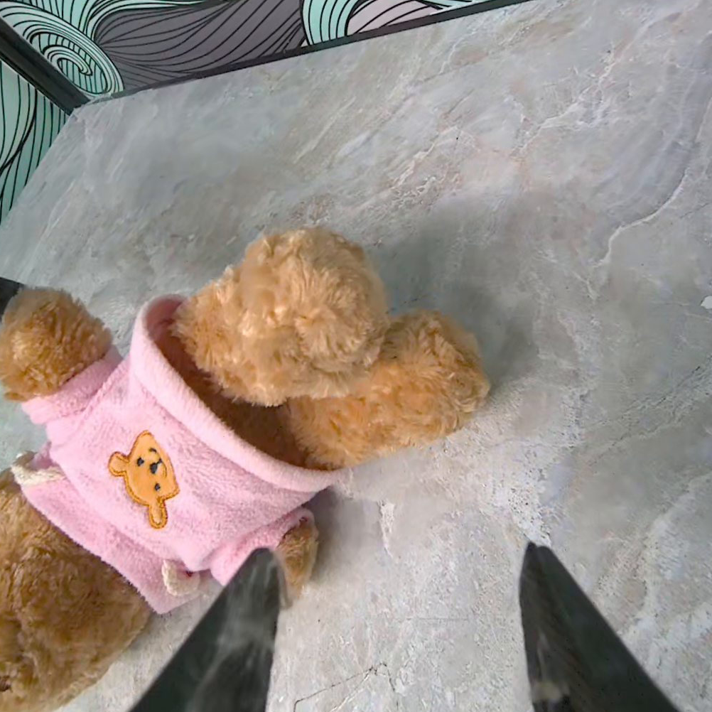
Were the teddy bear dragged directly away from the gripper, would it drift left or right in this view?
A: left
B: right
A
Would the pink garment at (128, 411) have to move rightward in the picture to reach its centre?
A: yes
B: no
A
